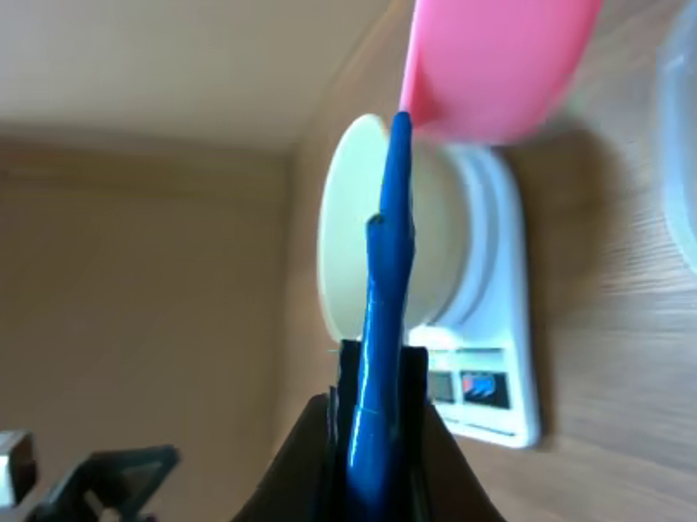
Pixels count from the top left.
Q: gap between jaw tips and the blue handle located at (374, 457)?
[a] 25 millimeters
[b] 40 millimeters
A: a
